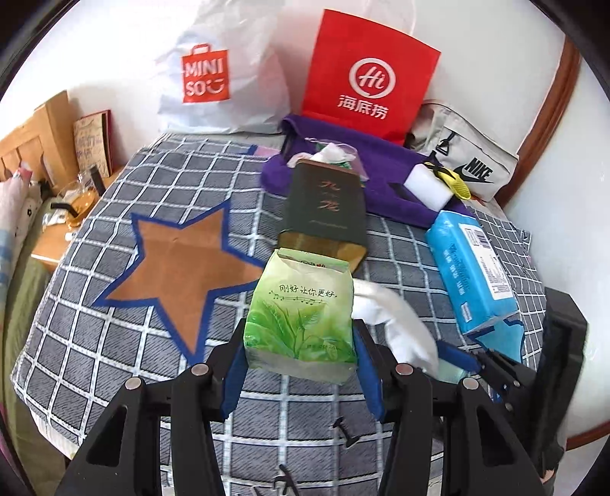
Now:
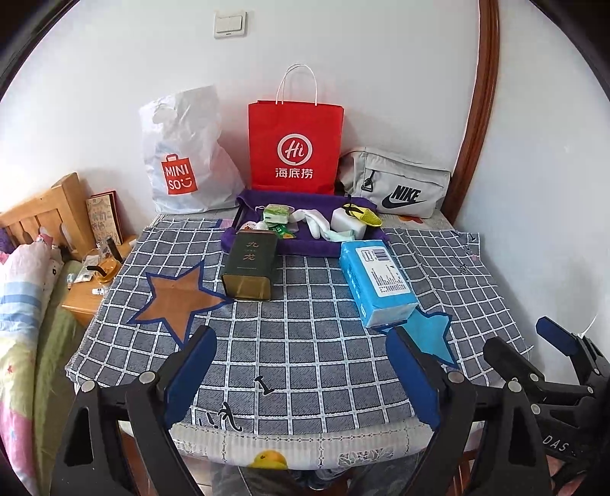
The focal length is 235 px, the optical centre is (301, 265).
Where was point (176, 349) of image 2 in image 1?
[182, 366]
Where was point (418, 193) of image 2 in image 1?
[489, 172]
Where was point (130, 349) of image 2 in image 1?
[98, 357]
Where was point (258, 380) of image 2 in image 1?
[338, 425]
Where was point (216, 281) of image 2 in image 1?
[254, 237]
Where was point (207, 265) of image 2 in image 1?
[235, 208]
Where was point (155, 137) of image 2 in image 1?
[182, 22]
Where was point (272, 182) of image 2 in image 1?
[331, 112]
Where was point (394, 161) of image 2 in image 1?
[475, 129]
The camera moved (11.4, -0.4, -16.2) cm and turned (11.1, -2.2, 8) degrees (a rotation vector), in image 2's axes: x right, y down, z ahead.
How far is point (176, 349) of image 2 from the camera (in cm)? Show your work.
In image 1: (182, 366)
Lens distortion: too large to triangulate
Depth by eye ~ 30.6 cm
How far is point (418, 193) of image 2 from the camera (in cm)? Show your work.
In image 1: (489, 172)
Lens distortion: too large to triangulate
Depth by eye ~ 59.1 cm
